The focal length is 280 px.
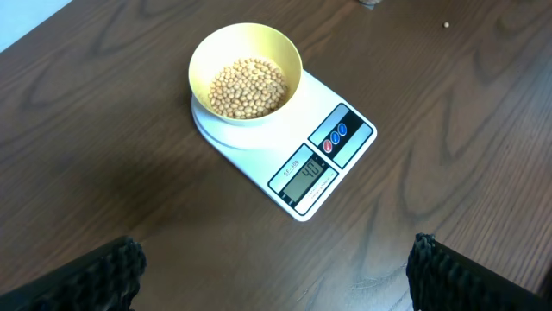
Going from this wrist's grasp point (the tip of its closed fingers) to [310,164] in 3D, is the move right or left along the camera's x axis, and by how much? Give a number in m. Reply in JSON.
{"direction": "right", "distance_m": 0.038}

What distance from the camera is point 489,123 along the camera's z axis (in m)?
0.371

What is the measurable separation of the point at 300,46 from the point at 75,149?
33.0cm

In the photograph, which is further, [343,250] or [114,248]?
[343,250]

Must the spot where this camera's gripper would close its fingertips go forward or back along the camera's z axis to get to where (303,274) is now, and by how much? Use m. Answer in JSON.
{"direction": "forward", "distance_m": 0.212}

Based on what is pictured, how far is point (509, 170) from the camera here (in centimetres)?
35.0

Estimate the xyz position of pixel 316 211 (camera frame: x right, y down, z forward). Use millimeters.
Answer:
(46, 65, 329)

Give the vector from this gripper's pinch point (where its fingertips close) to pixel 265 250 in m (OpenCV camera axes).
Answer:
(-0.013, 0.072, 0.219)

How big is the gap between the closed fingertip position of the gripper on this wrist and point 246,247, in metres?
0.233

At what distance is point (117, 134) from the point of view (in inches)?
14.06

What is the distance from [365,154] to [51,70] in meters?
0.444

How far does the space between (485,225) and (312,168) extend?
0.707 feet

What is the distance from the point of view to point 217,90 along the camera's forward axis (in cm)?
32.4

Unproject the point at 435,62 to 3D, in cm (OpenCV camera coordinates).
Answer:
(22.7, -13.4, 40.1)

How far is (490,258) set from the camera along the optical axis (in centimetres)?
31.6

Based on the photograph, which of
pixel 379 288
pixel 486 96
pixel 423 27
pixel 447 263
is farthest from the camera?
pixel 423 27

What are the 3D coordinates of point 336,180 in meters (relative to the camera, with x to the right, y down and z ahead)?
(0.068, 0.028, 0.327)

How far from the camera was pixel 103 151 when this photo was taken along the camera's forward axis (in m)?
0.349

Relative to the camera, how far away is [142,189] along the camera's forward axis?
0.334 metres

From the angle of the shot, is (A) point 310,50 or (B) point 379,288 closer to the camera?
(B) point 379,288

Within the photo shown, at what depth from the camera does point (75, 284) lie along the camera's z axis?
0.064 meters

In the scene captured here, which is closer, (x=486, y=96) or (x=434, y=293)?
(x=434, y=293)

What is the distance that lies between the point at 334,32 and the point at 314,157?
8.17 inches

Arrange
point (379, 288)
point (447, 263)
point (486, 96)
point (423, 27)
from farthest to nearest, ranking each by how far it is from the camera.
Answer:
point (423, 27)
point (486, 96)
point (379, 288)
point (447, 263)

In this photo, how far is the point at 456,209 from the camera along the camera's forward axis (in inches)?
13.11

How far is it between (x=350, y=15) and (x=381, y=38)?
0.061 metres

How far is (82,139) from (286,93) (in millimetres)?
267
